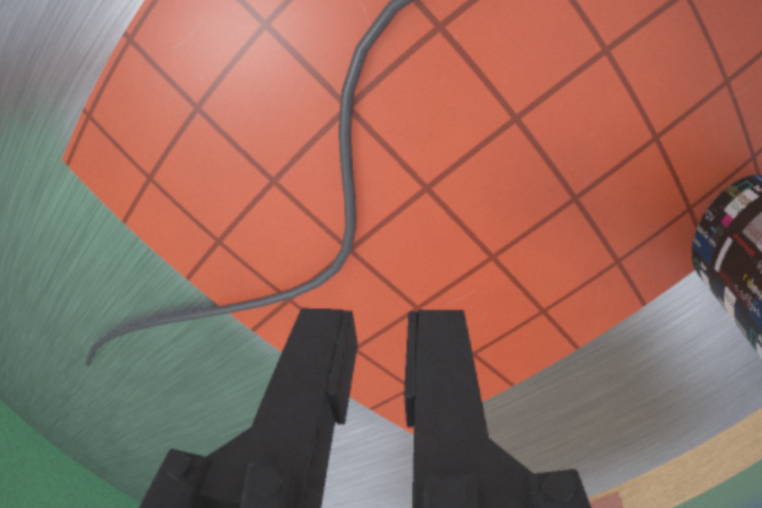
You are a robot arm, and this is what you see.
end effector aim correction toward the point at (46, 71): left 19.5cm and up 6.0cm
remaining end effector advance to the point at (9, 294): 10.0cm
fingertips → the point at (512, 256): 13.1cm
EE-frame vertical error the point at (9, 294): down 10.2cm
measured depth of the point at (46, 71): 14.5cm
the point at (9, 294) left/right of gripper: left
